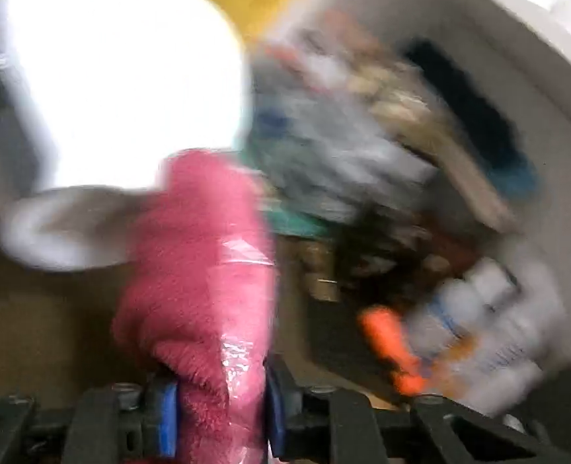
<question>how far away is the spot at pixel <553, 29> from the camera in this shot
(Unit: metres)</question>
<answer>0.240 m</answer>
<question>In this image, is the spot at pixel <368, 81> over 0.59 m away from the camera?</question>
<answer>no</answer>
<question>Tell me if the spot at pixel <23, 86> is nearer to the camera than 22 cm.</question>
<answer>yes</answer>
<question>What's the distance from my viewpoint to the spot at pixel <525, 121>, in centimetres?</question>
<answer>41.8 cm</answer>
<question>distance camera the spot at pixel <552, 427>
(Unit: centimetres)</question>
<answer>23.8 cm</answer>
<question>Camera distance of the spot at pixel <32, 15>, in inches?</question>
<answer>5.6 in</answer>
